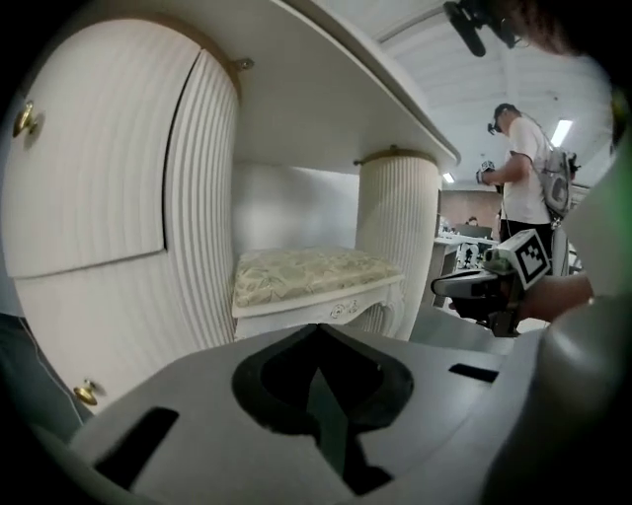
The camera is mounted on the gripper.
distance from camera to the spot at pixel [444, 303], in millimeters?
It's about 1391 millimeters away.
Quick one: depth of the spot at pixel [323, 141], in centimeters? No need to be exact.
Depth: 37 centimeters.
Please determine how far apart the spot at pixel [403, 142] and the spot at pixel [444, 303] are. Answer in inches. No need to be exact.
It's about 74 inches.
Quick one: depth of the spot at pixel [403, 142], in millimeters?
About 318 millimeters from the camera.
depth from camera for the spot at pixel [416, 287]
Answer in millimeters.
It's roughly 436 millimeters from the lens.
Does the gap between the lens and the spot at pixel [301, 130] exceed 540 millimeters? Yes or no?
no
